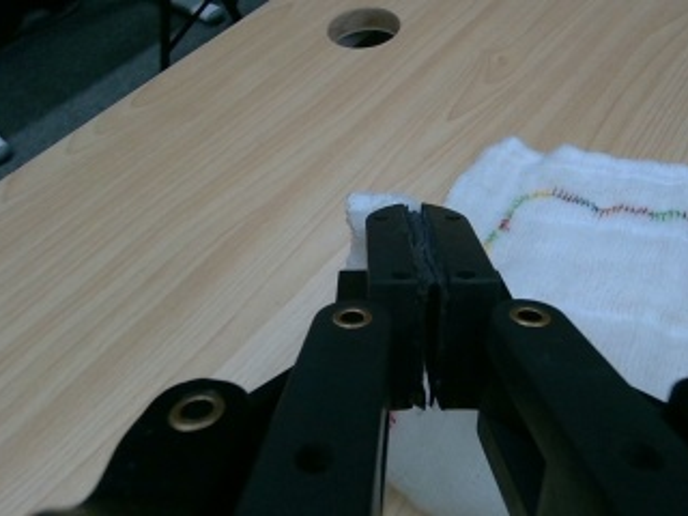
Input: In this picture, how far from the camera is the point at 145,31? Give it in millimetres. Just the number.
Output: 1641
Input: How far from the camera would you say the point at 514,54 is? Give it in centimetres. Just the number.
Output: 28.0
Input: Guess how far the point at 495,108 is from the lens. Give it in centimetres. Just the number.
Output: 25.6
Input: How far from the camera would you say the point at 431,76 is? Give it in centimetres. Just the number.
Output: 27.9
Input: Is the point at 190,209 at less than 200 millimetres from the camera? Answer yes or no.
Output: no
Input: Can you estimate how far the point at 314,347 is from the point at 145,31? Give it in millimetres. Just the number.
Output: 1881
